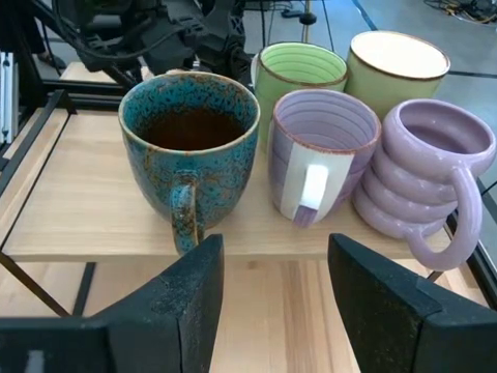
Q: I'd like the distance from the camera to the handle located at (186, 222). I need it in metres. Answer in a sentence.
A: The depth of the handle located at (186, 222) is 0.196 metres.
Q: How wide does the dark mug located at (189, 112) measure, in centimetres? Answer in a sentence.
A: From the image, the width of the dark mug located at (189, 112) is estimated at 10.3 centimetres.
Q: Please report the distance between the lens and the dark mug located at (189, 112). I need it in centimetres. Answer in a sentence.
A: The distance from the camera to the dark mug located at (189, 112) is 27.7 centimetres.
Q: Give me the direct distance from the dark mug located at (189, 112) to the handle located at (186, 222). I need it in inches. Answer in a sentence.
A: Measured point to point, the dark mug located at (189, 112) and the handle located at (186, 222) are 4.6 inches apart.
